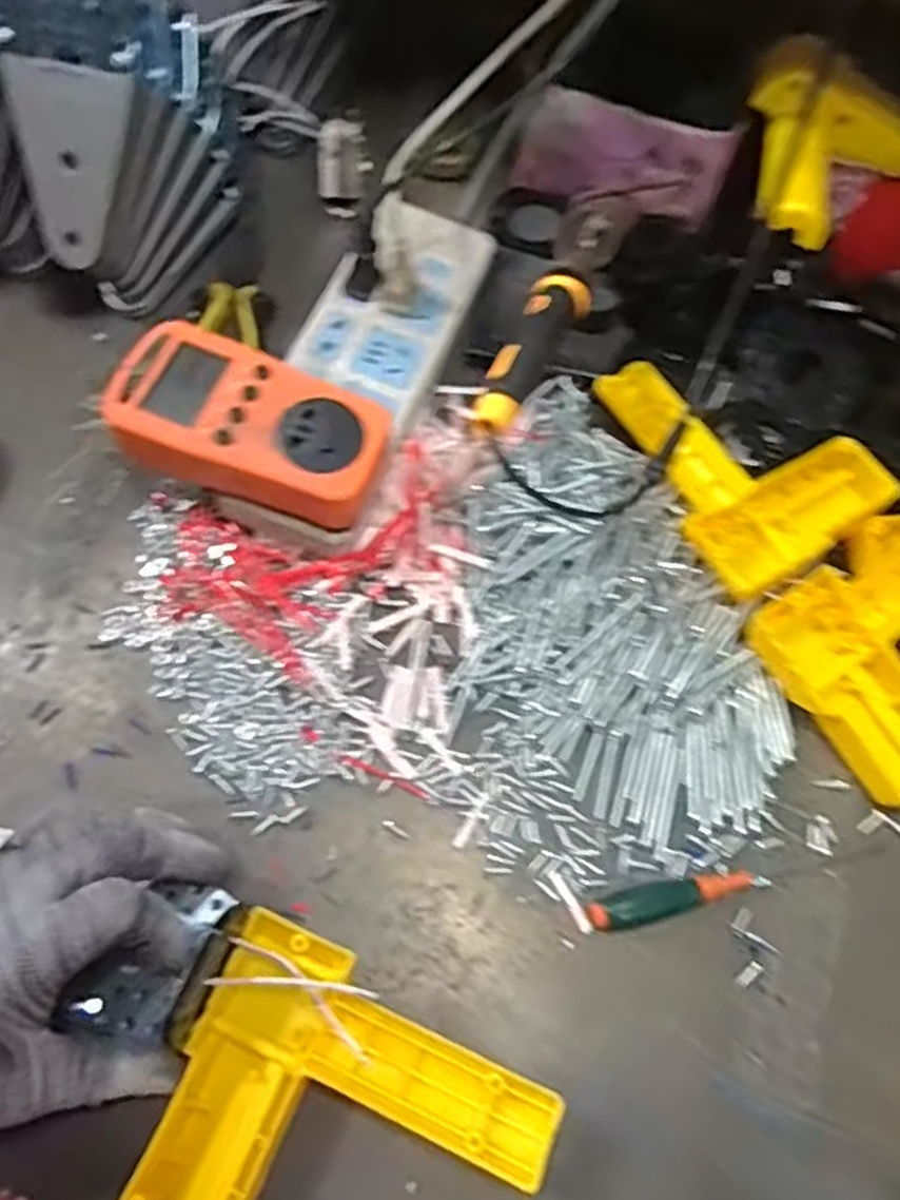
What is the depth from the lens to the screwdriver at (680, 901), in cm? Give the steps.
Opposite edges: (588, 920), (749, 874)
True size across the line of sight: about 7.7 cm
Apparent size = sqrt((749 - 588)^2 + (920 - 874)^2) = 167 px
Focal length: about 820 px
Depth = focal length * true size / apparent size = 820 * 7.7 / 167 = 37.8 cm
